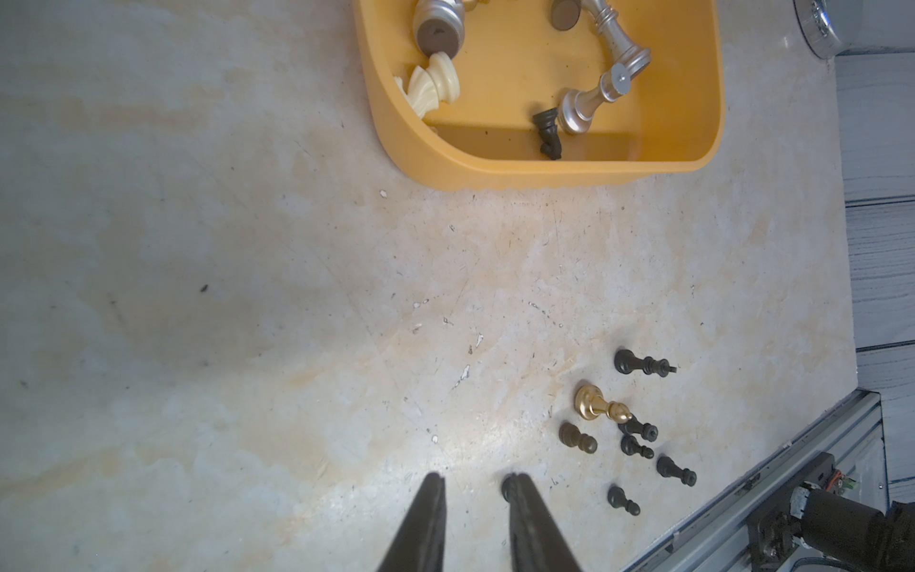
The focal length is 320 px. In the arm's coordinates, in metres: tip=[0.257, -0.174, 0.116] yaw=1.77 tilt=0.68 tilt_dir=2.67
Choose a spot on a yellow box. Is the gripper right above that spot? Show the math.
Yellow box: at (519, 62)
Where the gripper would land: (387, 400)
Gap right in the picture: about 0.088 m
Gap up in the picture: about 0.212 m
Picture right, in the arm's axes = (cos(yaw), sin(yaw)) = (cos(1.77), sin(1.77)) = (-0.198, 0.980)
Picture up, in the arm's axes = (-sin(yaw), cos(yaw)) = (-0.980, -0.198)
Move = gap right * picture right + gap up * picture up = 0.088 * (-0.198, 0.980) + 0.212 * (-0.980, -0.198) = (-0.225, 0.044) m
New position = tip + move = (0.257, -0.174) + (-0.225, 0.044) = (0.032, -0.130) m
Distance to move = sqrt((-0.225)^2 + 0.044^2) = 0.229 m
Lined up (within 0.02 m)? 0.229 >= 0.02, so no
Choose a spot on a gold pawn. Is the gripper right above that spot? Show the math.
Gold pawn: at (592, 406)
Where the gripper would land: (387, 400)
Gap right in the picture: about 0.148 m
Gap up in the picture: about -0.017 m
Picture right, in the arm's axes = (cos(yaw), sin(yaw)) = (cos(1.77), sin(1.77)) = (-0.198, 0.980)
Picture up, in the arm's axes = (-sin(yaw), cos(yaw)) = (-0.980, -0.198)
Move = gap right * picture right + gap up * picture up = 0.148 * (-0.198, 0.980) + (-0.017) * (-0.980, -0.198) = (-0.013, 0.148) m
New position = tip + move = (0.257, -0.174) + (-0.013, 0.148) = (0.244, -0.026) m
Distance to move = sqrt((-0.013)^2 + 0.148^2) = 0.149 m
Lined up (within 0.02 m)? 0.149 >= 0.02, so no
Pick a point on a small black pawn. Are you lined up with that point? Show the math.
Small black pawn: at (617, 499)
Where the gripper would land: (387, 400)
Gap right in the picture: about 0.182 m
Gap up in the picture: about -0.092 m
Picture right, in the arm's axes = (cos(yaw), sin(yaw)) = (cos(1.77), sin(1.77)) = (-0.198, 0.980)
Picture up, in the arm's axes = (-sin(yaw), cos(yaw)) = (-0.980, -0.198)
Move = gap right * picture right + gap up * picture up = 0.182 * (-0.198, 0.980) + (-0.092) * (-0.980, -0.198) = (0.054, 0.197) m
New position = tip + move = (0.257, -0.174) + (0.054, 0.197) = (0.311, 0.023) m
Distance to move = sqrt(0.054^2 + 0.197^2) = 0.204 m
Lined up (within 0.02 m)? 0.204 >= 0.02, so no
